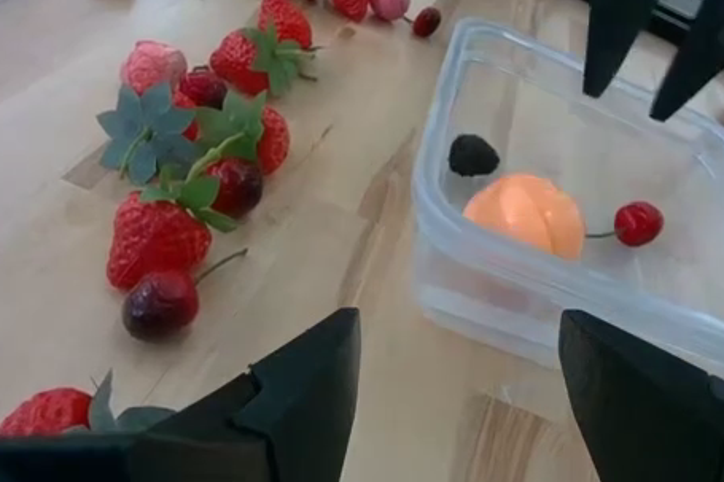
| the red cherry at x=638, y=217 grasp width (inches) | 1.0 |
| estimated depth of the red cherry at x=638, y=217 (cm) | 28.7 |
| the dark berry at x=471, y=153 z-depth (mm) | 281 |
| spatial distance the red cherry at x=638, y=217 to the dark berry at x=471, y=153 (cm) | 10.0 |
